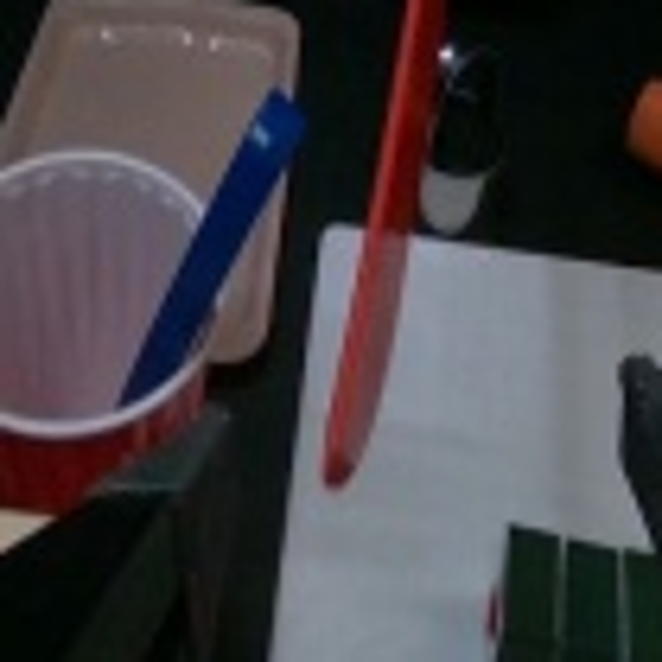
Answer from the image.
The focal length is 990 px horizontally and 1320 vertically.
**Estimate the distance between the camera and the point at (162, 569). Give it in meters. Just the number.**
0.112

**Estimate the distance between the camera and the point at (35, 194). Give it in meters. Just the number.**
0.380

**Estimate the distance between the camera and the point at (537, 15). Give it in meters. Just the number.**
0.663

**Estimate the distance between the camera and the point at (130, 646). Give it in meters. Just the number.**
0.102

